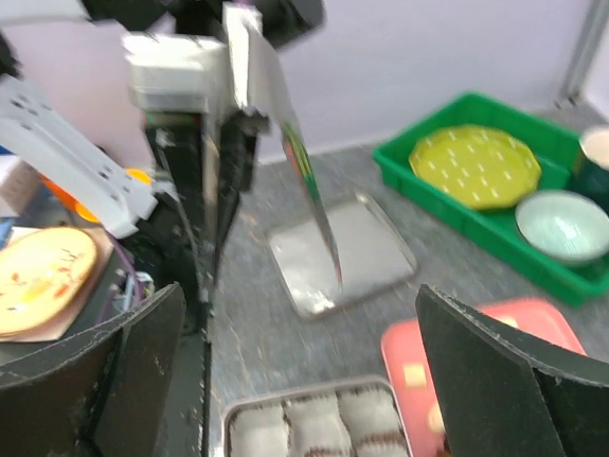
Would you say the spot at pixel (558, 218) sits under 32 centimeters away from the camera?
Answer: No.
Would you say the spot at pixel (406, 88) sits under 200 centimeters away from the camera?
Answer: Yes.
Would you say the spot at pixel (16, 455) sits under 8.5 centimeters away from the camera?
Answer: Yes.
Would you say the spot at pixel (301, 367) sits under 30 centimeters away from the camera?
Answer: No.
Would you say the spot at pixel (387, 233) sits under 30 centimeters away from the camera?
Answer: No.
